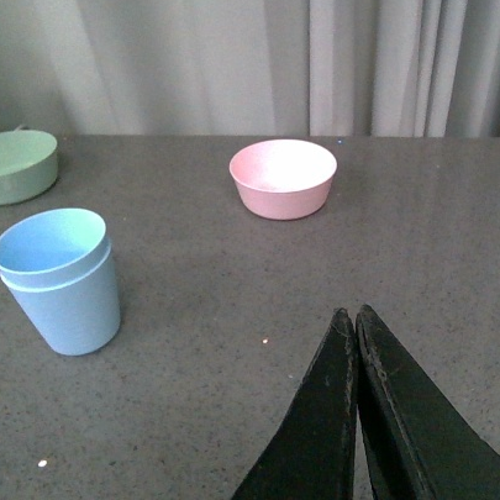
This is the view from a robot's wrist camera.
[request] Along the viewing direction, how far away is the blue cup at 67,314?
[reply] Somewhere near 350mm.
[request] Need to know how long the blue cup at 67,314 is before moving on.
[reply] Roughly 114mm at its longest.
